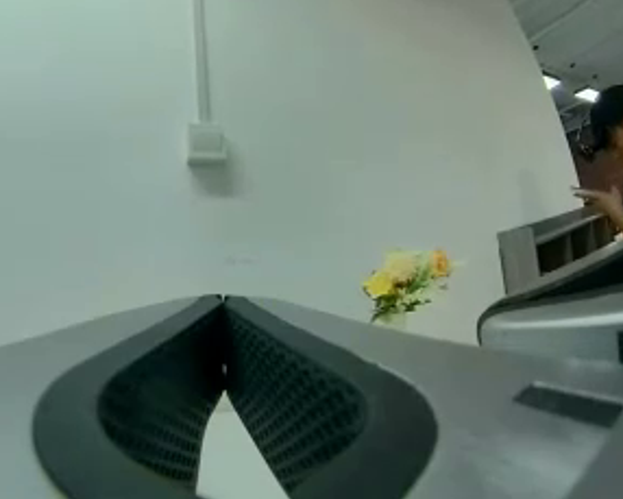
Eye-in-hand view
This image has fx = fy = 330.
What's the camera depth reading for the surface at (523, 140)?
(a) 76.9 cm
(b) 274.4 cm
(c) 145.3 cm
-> (c)
The surface at (393, 162) nearer to the lens than the surface at (504, 40)?
(a) Yes
(b) No
-> (a)
How far would I have to move to get from the surface at (523, 140) to the surface at (118, 129) in a straight line?
(a) 168.8 cm
(b) 107.1 cm
(c) 419.8 cm
(d) 266.3 cm
-> (a)
distance camera the surface at (375, 264)
(a) 94.3 cm
(b) 225.0 cm
(c) 145.7 cm
(d) 347.5 cm
-> (a)
